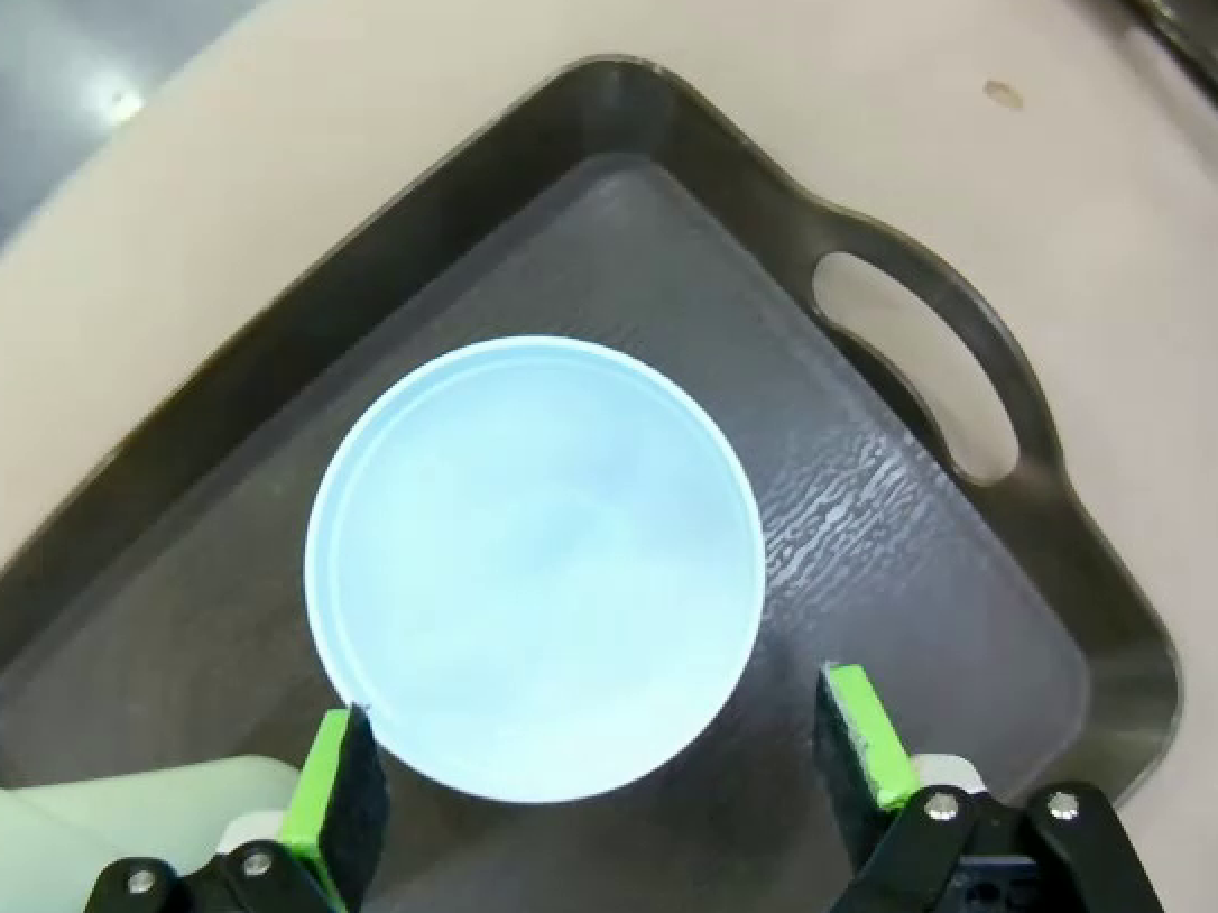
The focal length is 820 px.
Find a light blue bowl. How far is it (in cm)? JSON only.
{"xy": [534, 541], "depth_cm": 20.4}
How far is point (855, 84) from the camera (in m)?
0.263
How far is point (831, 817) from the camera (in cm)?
21.8
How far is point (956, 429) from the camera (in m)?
0.235
